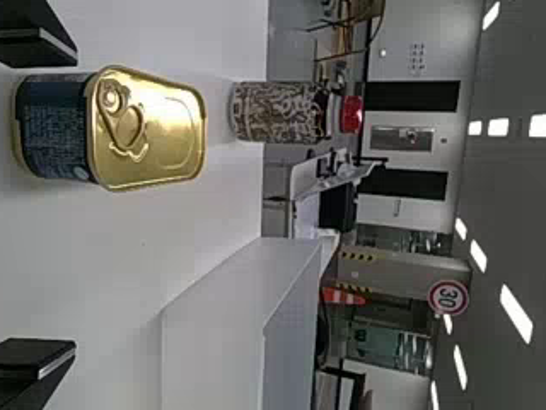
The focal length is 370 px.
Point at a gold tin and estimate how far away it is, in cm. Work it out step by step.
Location: (147, 128)
Edges: (12, 128), (205, 128)
Apparent span = 205 - 12 = 193 px
Physical span ≈ 10.8 cm
Distance = focal length · physical span / apparent span = 370 · 10.8 / 193 = 20.7 cm
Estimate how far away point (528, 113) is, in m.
4.774
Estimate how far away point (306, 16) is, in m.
3.804
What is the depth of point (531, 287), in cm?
413.5
